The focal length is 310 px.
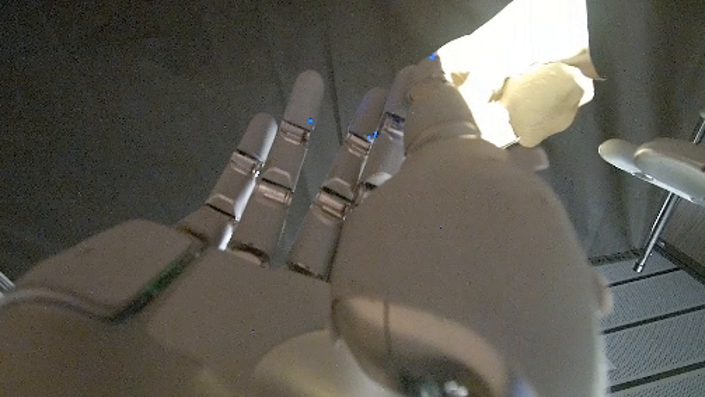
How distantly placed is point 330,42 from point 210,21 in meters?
0.18

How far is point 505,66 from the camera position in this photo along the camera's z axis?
0.14 meters

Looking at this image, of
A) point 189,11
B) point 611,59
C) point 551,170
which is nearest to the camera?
point 189,11

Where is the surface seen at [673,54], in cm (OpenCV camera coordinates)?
(60.7, -25.5, 64.5)

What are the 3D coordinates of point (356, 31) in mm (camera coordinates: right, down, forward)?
(5, -250, 504)

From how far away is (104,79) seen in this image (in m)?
0.45

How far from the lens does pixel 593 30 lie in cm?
59.7

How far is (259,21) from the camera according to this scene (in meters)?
0.46

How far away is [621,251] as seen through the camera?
0.90 m

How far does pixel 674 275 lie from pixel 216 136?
7.506 feet

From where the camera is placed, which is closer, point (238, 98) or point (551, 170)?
point (238, 98)

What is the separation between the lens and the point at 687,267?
1.74m

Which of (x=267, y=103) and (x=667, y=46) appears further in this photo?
(x=667, y=46)

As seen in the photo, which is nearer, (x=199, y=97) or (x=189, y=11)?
(x=189, y=11)

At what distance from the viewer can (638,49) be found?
0.63 metres

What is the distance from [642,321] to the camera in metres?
1.61

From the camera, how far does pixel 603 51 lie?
2.028 ft

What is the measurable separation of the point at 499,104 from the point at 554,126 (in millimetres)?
27

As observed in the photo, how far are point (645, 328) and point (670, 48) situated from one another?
57.78 inches

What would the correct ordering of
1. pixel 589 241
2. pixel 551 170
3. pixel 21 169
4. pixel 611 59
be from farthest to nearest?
pixel 589 241 > pixel 551 170 > pixel 611 59 > pixel 21 169

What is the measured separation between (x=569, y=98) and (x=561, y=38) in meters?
0.03

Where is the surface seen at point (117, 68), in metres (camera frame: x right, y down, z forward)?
(-0.358, -0.183, 0.443)

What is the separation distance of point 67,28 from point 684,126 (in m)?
1.16
